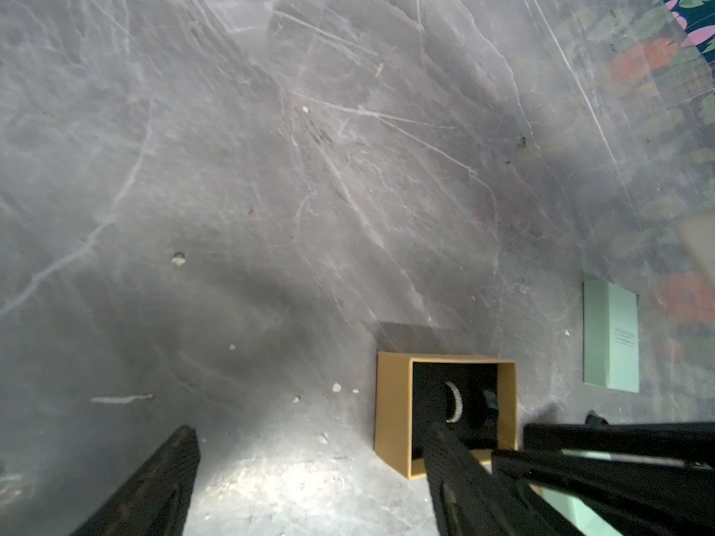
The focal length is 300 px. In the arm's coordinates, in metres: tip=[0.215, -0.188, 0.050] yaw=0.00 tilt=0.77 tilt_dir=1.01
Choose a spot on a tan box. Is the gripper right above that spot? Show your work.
Tan box: pixel (393, 429)
Going straight down, the gripper lands at: (275, 407)
Error right in the image ≈ 0.053 m
Error up in the image ≈ -0.013 m
Image right, in the arm's axes = (cos(yaw), sin(yaw)) = (cos(0.00), sin(0.00)) = (1.000, 0.000)
Image up, in the arm's axes = (-sin(yaw), cos(yaw)) = (0.000, 1.000)
Move = error right * image right + error up * image up = 0.053 * (1.000, 0.000) + (-0.013) * (0.000, 1.000) = (0.053, -0.013) m
Target = tip + move = (0.215, -0.188) + (0.053, -0.013) = (0.268, -0.201) m
Length of the move = sqrt(0.053^2 + (-0.013)^2) = 0.055 m
Lined up (within 0.02 m)? 0.055 >= 0.02, so no
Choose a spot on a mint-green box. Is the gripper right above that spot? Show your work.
Mint-green box: pixel (610, 313)
Going straight down, the gripper lands at: (275, 407)
Error right in the image ≈ 0.270 m
Error up in the image ≈ 0.038 m
Image right, in the arm's axes = (cos(yaw), sin(yaw)) = (cos(0.00), sin(0.00)) = (1.000, 0.000)
Image up, in the arm's axes = (-sin(yaw), cos(yaw)) = (0.000, 1.000)
Move = error right * image right + error up * image up = 0.270 * (1.000, 0.000) + 0.038 * (0.000, 1.000) = (0.270, 0.038) m
Target = tip + move = (0.215, -0.188) + (0.270, 0.038) = (0.485, -0.150) m
Length of the move = sqrt(0.270^2 + 0.038^2) = 0.273 m
Lined up (within 0.02 m)? 0.273 >= 0.02, so no
